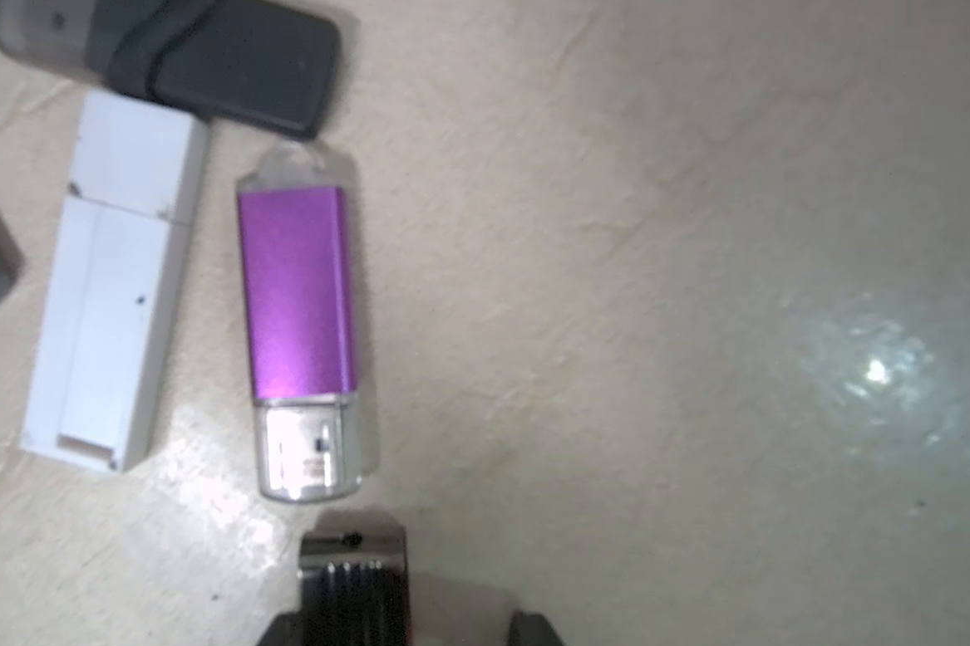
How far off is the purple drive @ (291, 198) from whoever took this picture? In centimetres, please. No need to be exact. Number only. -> 9
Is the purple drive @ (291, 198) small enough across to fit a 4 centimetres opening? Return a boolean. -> true
